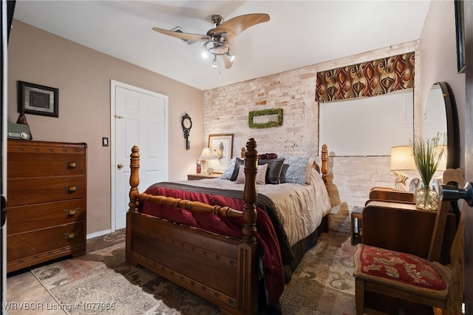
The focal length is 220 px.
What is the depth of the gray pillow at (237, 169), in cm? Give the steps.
Opposite edges: (239, 158), (233, 181)
Real span ≈ 35.9 cm
Apparent span = sqrt((239 - 233)^2 + (181 - 158)^2) = 24 px
Distance = focal length * real span / apparent span = 220 * 35.9 / 24 = 329.1 cm
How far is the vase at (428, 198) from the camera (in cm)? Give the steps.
Opposite edges: (424, 186), (424, 210)
Real span ≈ 16.8 cm
Apparent span = 210 - 186 = 24 px
Distance = focal length * real span / apparent span = 220 * 16.8 / 24 = 154.0 cm
